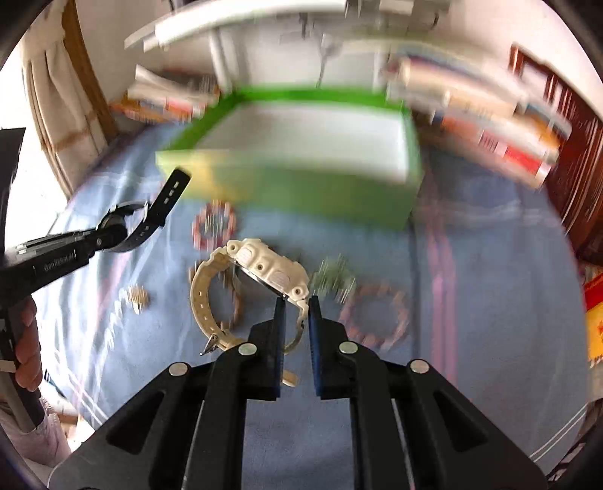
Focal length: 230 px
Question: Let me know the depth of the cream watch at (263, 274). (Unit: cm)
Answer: 12.0 cm

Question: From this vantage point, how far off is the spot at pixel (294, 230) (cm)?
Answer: 23.2 cm

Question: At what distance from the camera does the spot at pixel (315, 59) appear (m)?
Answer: 0.401 m

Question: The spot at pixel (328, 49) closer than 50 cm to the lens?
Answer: Yep

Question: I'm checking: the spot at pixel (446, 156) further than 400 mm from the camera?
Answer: Nope

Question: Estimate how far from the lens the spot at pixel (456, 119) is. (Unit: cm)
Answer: 22.1 cm

